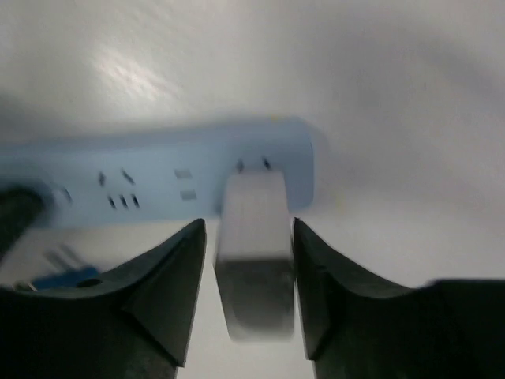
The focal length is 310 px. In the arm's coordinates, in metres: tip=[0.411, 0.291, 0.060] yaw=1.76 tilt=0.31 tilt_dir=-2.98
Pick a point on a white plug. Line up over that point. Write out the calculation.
White plug: pixel (252, 237)
Spot straight below the gripper: (247, 226)
Offset right in the image ≈ 0.003 m
Offset up in the image ≈ 0.023 m (measured in the arm's xy plane; from this camera angle, the point appears below the landing spot)
Image right, in the arm's axes = (cos(yaw), sin(yaw)) = (cos(1.76), sin(1.76)) = (-0.188, 0.982)
Image up, in the arm's axes = (-sin(yaw), cos(yaw)) = (-0.982, -0.188)
Move = offset right · image right + offset up · image up = 0.003 · (-0.188, 0.982) + 0.023 · (-0.982, -0.188) = (-0.023, -0.001) m
Target = tip + move = (0.411, 0.291) + (-0.023, -0.001) = (0.388, 0.290) m
Distance to move = √((-0.023)² + (-0.001)²) = 0.023 m
Lined up before moving (within 0.02 m)? 0.023 ≥ 0.02, so no
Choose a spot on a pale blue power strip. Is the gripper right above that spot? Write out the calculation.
Pale blue power strip: pixel (158, 177)
Spot straight below the gripper: (247, 226)
Offset right in the image ≈ -0.044 m
Offset up in the image ≈ 0.019 m
Image right, in the arm's axes = (cos(yaw), sin(yaw)) = (cos(1.76), sin(1.76)) = (-0.188, 0.982)
Image up, in the arm's axes = (-sin(yaw), cos(yaw)) = (-0.982, -0.188)
Move = offset right · image right + offset up · image up = -0.044 · (-0.188, 0.982) + 0.019 · (-0.982, -0.188) = (-0.010, -0.047) m
Target = tip + move = (0.411, 0.291) + (-0.010, -0.047) = (0.401, 0.244) m
Distance to move = √((-0.010)² + (-0.047)²) = 0.048 m
Lined up (within 0.02 m)? 0.048 ≥ 0.02, so no
